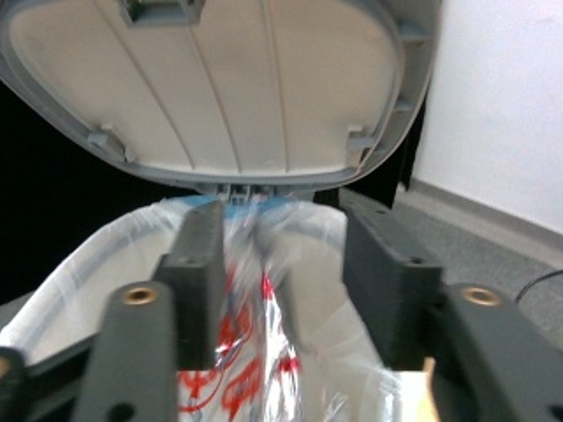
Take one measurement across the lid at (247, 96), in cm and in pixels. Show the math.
Actual size ≈ 18.9 cm
Endpoints: (20, 96), (423, 96)
Apparent size = 423 - 20 = 403 px
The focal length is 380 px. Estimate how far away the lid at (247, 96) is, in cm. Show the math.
Distance = focal length · actual size / apparent size = 380 · 18.9 / 403 = 17.8 cm
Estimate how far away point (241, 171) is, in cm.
25.8
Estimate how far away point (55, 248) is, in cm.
124.6
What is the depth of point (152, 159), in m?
0.259
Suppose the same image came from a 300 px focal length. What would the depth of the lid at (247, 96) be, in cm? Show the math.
Distance = focal length · actual size / apparent size = 300 · 18.9 / 403 = 14.1 cm
